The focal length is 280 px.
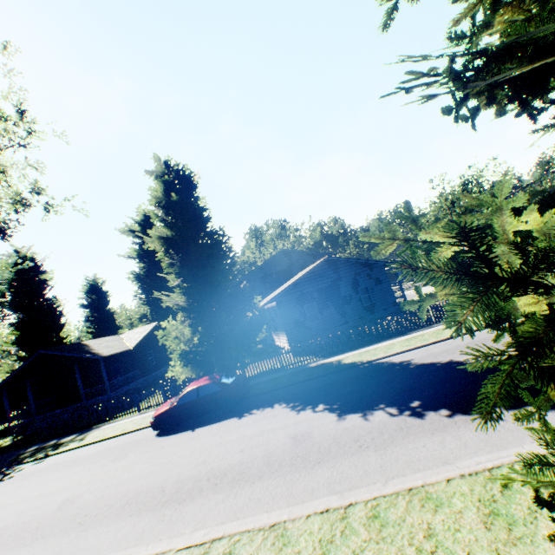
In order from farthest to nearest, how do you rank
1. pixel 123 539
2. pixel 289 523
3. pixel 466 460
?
1. pixel 123 539
2. pixel 466 460
3. pixel 289 523

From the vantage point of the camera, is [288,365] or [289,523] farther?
[288,365]

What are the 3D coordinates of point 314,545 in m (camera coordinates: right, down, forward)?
(0.61, 4.44, 4.59)

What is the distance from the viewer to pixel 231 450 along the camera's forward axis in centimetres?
911

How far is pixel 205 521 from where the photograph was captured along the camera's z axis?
617 centimetres

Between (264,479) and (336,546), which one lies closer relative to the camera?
(336,546)

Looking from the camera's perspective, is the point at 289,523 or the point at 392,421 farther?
the point at 392,421

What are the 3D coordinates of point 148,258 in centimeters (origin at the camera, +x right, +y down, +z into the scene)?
(-2039, -295, 4394)

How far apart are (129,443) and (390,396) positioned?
1202 cm

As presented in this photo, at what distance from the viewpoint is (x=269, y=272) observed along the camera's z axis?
105 feet

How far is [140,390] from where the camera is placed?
28.7 meters

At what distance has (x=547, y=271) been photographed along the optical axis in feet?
4.60

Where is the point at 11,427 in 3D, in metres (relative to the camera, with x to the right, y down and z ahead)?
(-24.35, 13.70, 25.42)

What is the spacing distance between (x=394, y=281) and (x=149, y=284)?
198 feet

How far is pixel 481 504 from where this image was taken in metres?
4.39

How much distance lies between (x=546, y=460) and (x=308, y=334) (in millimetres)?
19758

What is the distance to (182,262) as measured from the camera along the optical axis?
1677 centimetres

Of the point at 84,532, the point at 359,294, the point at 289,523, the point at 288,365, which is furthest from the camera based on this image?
the point at 359,294

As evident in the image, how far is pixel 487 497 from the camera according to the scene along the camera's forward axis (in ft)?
14.7

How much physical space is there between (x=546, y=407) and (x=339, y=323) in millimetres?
19985

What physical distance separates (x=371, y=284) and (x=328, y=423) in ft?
54.1

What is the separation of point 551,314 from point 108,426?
21.9 m

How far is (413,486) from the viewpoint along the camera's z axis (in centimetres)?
518
